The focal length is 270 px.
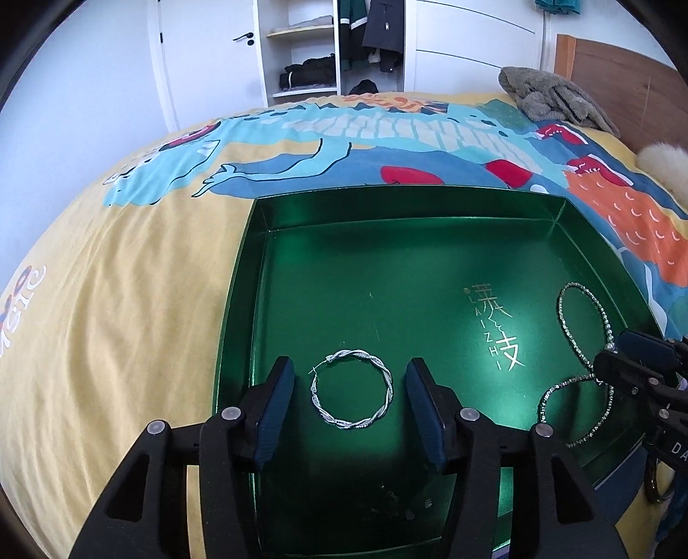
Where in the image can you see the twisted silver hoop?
[351, 390]

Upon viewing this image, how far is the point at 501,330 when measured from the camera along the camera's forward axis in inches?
5.53

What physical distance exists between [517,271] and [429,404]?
144mm

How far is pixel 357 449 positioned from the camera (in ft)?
0.342

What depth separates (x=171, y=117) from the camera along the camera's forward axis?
1465mm

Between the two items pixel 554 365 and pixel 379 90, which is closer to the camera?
pixel 554 365

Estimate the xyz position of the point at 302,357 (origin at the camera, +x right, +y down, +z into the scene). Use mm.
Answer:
(-25, 34, 134)

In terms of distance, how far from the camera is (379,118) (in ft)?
1.383

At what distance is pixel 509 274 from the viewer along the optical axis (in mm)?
169

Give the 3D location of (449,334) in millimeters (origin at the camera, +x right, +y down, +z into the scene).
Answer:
(56, 24, 141)

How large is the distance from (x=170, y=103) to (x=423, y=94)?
2020 mm

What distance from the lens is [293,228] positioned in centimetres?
19.9

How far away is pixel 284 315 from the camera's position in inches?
5.94

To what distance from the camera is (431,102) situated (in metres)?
0.620

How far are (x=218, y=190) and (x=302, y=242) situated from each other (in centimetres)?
14.9

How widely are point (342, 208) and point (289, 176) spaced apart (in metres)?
0.114

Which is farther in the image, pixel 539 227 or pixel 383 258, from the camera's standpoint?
pixel 539 227
